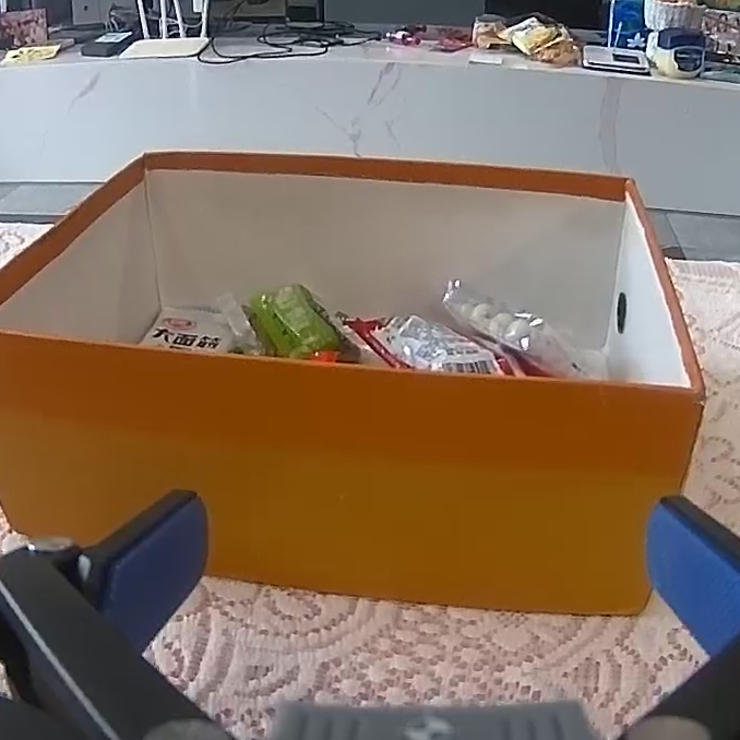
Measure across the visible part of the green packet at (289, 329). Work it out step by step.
Real size ≈ 3.6 cm
Endpoints: (267, 344), (322, 309)
Size in the image = √((322 - 267)² + (344 - 309)²) = 65 px
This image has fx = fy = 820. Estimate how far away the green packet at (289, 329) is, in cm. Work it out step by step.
Depth = focal length × real size / size in the image = 820 × 3.6 / 65 = 45.4 cm
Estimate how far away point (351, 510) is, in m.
0.300
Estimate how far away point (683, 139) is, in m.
1.697
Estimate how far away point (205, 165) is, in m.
0.463
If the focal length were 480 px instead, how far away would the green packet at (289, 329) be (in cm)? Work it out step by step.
Depth = focal length × real size / size in the image = 480 × 3.6 / 65 = 26.6 cm
